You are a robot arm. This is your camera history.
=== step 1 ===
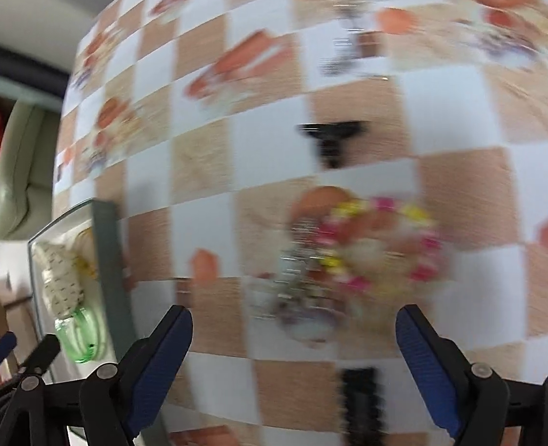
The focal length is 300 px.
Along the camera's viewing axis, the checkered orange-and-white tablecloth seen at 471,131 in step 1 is 157 mm out.
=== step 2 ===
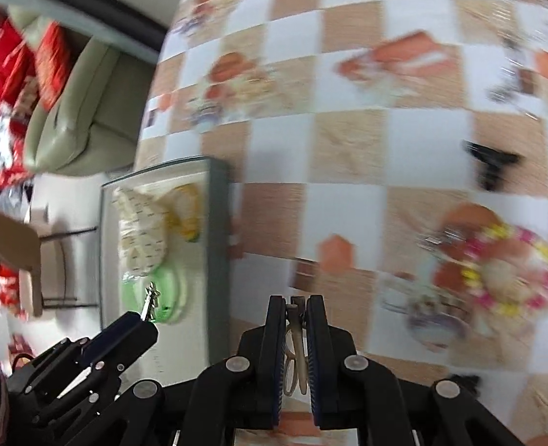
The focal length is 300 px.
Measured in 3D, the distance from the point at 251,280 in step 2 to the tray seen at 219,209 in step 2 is 70 mm.
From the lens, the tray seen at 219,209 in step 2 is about 272 mm away.
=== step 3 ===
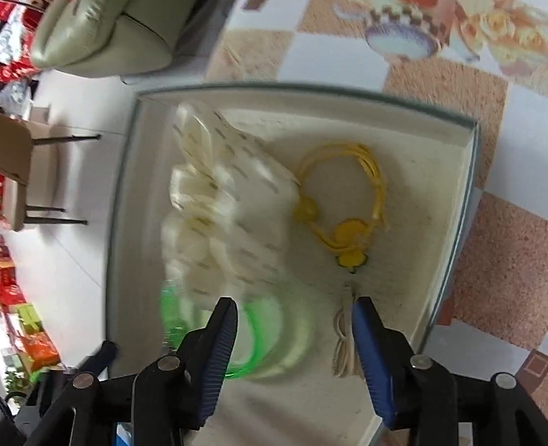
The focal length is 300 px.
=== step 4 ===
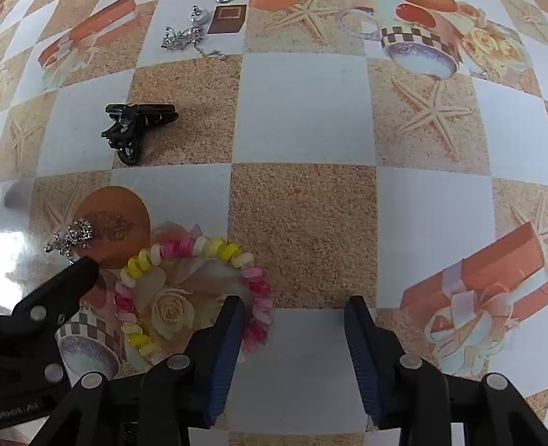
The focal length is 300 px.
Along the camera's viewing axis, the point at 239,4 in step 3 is 187 mm out.
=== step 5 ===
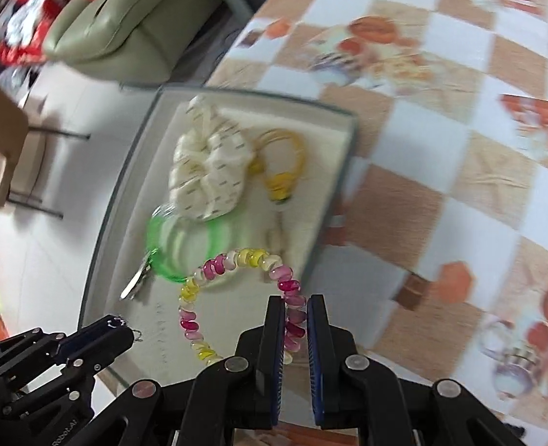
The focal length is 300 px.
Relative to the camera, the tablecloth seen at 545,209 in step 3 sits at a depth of 100 mm.
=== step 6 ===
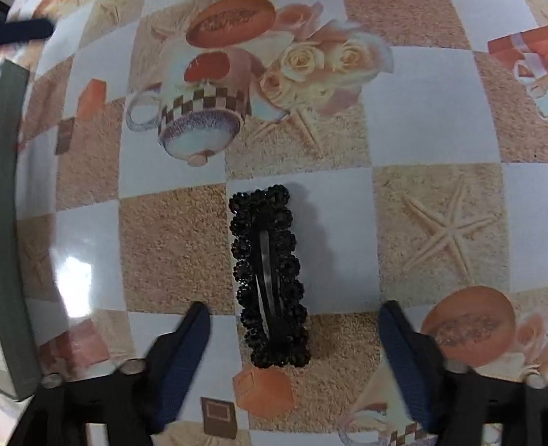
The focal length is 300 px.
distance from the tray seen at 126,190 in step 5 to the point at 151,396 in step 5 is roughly 265 mm
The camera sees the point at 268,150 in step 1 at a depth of 216 mm.
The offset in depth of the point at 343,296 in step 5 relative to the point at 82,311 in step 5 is -59 mm.
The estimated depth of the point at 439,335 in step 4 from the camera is 118 mm.
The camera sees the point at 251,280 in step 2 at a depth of 266 mm.
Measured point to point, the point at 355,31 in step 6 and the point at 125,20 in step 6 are 161 mm apart.
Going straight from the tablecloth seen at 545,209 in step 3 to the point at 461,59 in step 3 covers 89 mm.
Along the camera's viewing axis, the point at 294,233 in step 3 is 161 mm out.
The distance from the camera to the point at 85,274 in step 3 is 1374 mm.
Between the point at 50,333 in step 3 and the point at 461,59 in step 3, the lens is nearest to the point at 461,59 in step 3.
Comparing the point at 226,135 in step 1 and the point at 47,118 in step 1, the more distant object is the point at 47,118 in step 1.
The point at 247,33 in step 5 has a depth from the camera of 295 mm.
